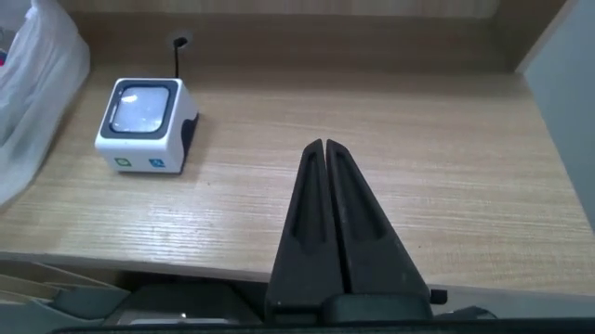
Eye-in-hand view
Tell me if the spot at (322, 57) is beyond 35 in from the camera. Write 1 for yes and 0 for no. 0
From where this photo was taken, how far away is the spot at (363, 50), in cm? 49.6 cm
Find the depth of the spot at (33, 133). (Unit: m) 0.409 m
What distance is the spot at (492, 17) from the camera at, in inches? 21.1 in
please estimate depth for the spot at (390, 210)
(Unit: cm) 35.1 cm
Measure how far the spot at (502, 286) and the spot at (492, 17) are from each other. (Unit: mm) 463 mm
